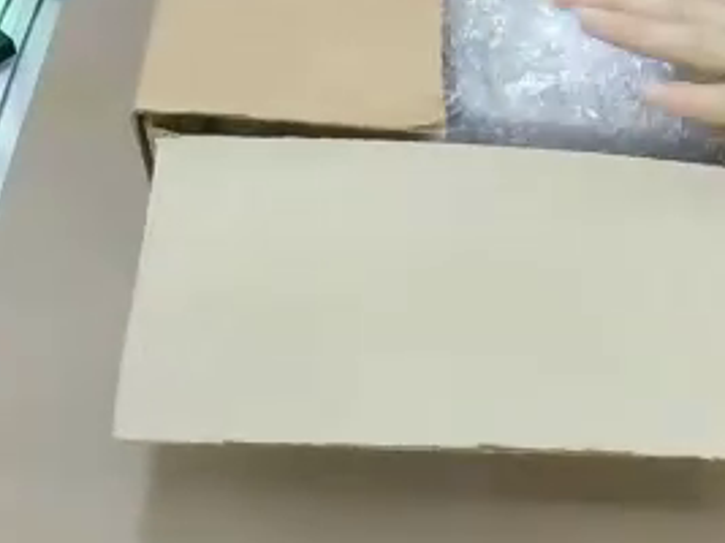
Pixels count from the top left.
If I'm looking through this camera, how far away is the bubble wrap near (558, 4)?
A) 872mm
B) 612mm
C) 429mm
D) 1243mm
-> C) 429mm
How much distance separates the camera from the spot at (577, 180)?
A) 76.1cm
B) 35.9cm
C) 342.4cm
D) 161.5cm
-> B) 35.9cm
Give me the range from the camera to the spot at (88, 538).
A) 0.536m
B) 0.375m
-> B) 0.375m
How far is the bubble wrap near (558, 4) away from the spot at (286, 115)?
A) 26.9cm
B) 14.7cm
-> B) 14.7cm
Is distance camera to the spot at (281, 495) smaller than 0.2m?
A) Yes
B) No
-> B) No
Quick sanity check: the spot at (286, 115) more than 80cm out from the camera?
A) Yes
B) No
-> B) No
